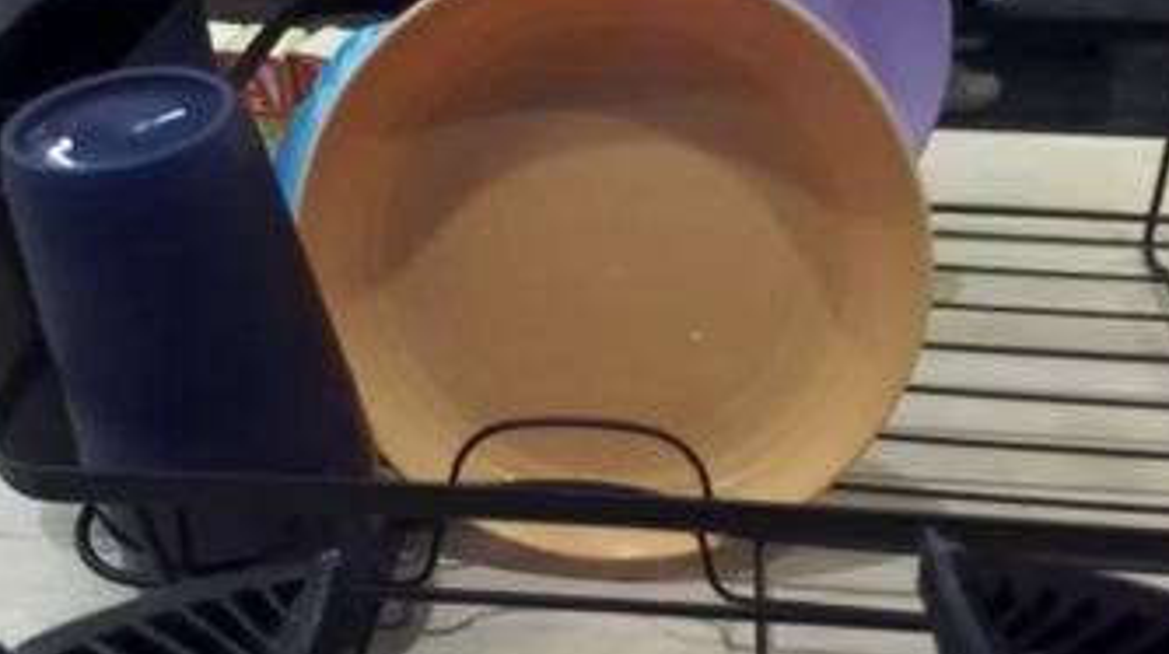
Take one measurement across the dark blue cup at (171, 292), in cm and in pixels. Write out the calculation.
True size ≈ 6.0 cm
Opposite edges: (43, 331), (301, 254)
Apparent size = √((301 - 43)² + (331 - 254)²) = 269 px
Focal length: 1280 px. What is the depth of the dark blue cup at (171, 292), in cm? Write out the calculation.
Distance from the camera = focal length · true size / apparent size = 1280 · 6.0 / 269 = 28.6 cm
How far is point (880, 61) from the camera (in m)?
0.461
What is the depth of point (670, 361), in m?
0.376
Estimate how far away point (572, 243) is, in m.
0.366
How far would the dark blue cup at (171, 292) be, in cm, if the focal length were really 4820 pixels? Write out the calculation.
Distance from the camera = focal length · true size / apparent size = 4820 · 6.0 / 269 = 107.5 cm
